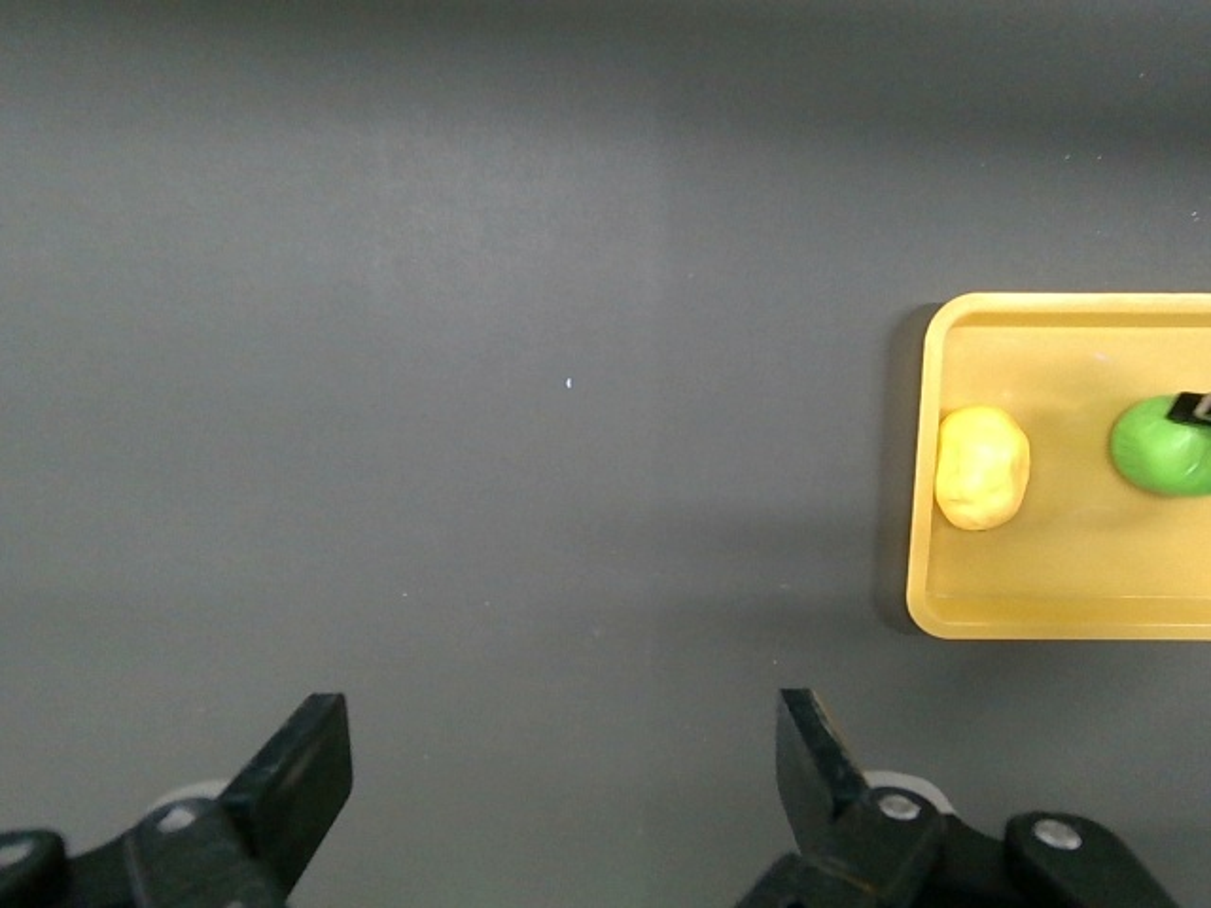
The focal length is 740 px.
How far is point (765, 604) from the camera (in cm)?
59.1
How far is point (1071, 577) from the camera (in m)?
0.577
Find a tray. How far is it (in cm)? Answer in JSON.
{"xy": [1100, 558], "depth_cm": 57.4}
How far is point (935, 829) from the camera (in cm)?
10.0
